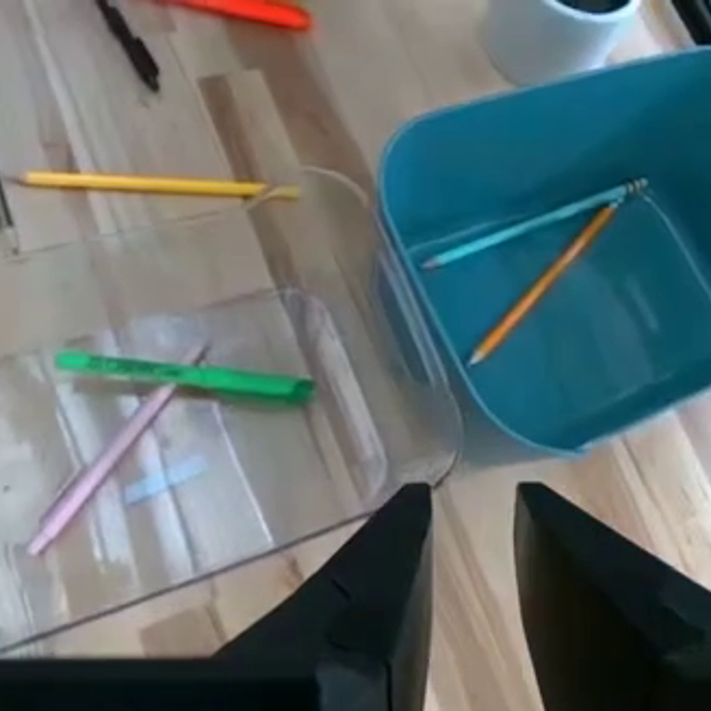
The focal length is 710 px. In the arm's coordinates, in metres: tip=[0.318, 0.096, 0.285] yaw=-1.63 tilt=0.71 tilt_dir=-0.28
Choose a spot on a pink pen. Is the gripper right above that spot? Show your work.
Pink pen: at (102, 467)
Where the gripper would land: (335, 599)
Gap right in the picture ~ -0.128 m
Gap up in the picture ~ 0.067 m
Picture right, in the arm's axes = (cos(yaw), sin(yaw)) = (cos(-1.63), sin(-1.63)) = (-0.059, -0.998)
Picture up, in the arm's axes = (-sin(yaw), cos(yaw)) = (0.998, -0.059)
Move = gap right * picture right + gap up * picture up = -0.128 * (-0.059, -0.998) + 0.067 * (0.998, -0.059) = (0.074, 0.124) m
New position = tip + move = (0.318, 0.096) + (0.074, 0.124) = (0.392, 0.220) m
Distance to move = sqrt(0.074**2 + 0.124**2) = 0.144 m
Lined up (within 0.02 m)? 0.144 >= 0.02, so no
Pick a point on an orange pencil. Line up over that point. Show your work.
Orange pencil: at (543, 285)
Where the gripper would land: (335, 599)
Gap right in the picture ~ 0.132 m
Gap up in the picture ~ 0.207 m
Picture right, in the arm's axes = (cos(yaw), sin(yaw)) = (cos(-1.63), sin(-1.63)) = (-0.059, -0.998)
Picture up, in the arm's axes = (-sin(yaw), cos(yaw)) = (0.998, -0.059)
Move = gap right * picture right + gap up * picture up = 0.132 * (-0.059, -0.998) + 0.207 * (0.998, -0.059) = (0.199, -0.144) m
New position = tip + move = (0.318, 0.096) + (0.199, -0.144) = (0.517, -0.048) m
Distance to move = sqrt(0.199**2 + (-0.144)**2) = 0.246 m
Lined up before the move (within 0.02 m)? 0.246 >= 0.02, so no
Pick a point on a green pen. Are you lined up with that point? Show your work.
Green pen: at (185, 378)
Where the gripper would land: (335, 599)
Gap right in the picture ~ -0.090 m
Gap up in the picture ~ 0.119 m
Picture right, in the arm's axes = (cos(yaw), sin(yaw)) = (cos(-1.63), sin(-1.63)) = (-0.059, -0.998)
Picture up, in the arm's axes = (-sin(yaw), cos(yaw)) = (0.998, -0.059)
Move = gap right * picture right + gap up * picture up = -0.090 * (-0.059, -0.998) + 0.119 * (0.998, -0.059) = (0.124, 0.083) m
New position = tip + move = (0.318, 0.096) + (0.124, 0.083) = (0.442, 0.179) m
Distance to move = sqrt(0.124**2 + 0.083**2) = 0.149 m
Lined up (within 0.02 m)? 0.149 >= 0.02, so no
